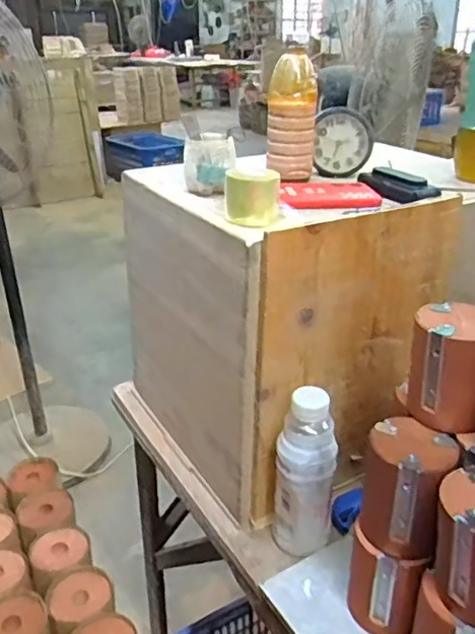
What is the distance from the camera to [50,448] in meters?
1.89

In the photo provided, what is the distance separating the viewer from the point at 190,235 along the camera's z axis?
668 mm

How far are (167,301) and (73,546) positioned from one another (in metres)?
0.40

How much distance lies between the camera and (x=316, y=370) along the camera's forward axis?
2.201 feet

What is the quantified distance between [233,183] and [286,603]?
0.44 metres

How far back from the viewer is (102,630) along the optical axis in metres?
0.76

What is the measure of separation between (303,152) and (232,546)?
1.594ft

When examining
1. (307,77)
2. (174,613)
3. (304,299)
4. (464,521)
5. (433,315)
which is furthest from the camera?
(174,613)

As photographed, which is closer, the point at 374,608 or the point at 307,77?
the point at 374,608

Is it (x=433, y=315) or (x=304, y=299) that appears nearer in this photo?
(x=433, y=315)

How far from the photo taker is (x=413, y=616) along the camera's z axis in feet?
1.85

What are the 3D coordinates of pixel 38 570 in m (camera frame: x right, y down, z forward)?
(-0.277, 0.351, 0.853)

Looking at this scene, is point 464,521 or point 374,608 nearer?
point 464,521

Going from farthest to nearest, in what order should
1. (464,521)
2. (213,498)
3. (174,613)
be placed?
(174,613)
(213,498)
(464,521)

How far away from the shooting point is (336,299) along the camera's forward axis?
0.64 meters

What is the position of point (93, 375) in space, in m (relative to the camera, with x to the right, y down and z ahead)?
(-0.599, 0.241, 2.495)

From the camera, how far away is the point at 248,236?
56.7 cm

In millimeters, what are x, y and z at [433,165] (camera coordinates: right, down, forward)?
(285, -220, 829)

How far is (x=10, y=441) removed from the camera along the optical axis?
6.175ft

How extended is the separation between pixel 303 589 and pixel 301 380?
217mm

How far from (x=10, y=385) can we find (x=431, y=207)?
1905 millimetres

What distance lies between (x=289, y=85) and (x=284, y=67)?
0.02 metres

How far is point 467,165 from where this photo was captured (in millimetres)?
782
